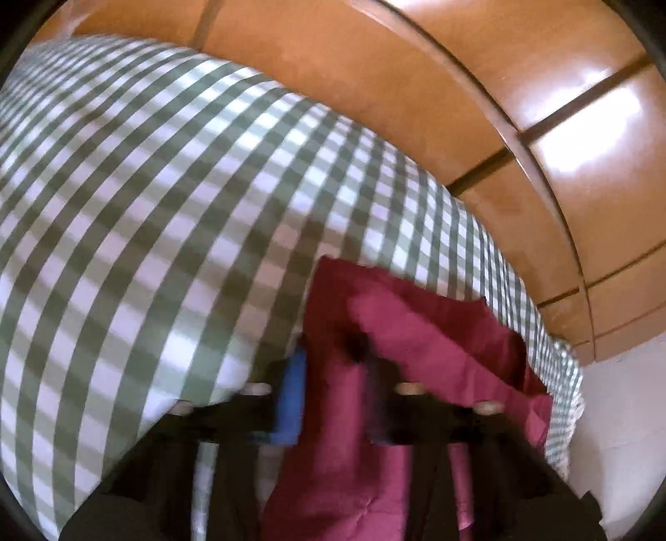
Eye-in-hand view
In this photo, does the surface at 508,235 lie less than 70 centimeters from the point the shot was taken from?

yes

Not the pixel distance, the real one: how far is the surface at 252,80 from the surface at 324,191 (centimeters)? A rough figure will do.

Just about 15 centimeters.

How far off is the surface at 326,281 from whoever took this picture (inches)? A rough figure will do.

About 6 inches from the camera.

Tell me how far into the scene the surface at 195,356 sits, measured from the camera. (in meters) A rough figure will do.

I'd say 0.10 meters.

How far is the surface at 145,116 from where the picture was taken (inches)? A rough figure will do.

It's about 5 inches away.

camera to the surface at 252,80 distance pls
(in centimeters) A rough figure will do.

Roughly 19 centimeters from the viewpoint.

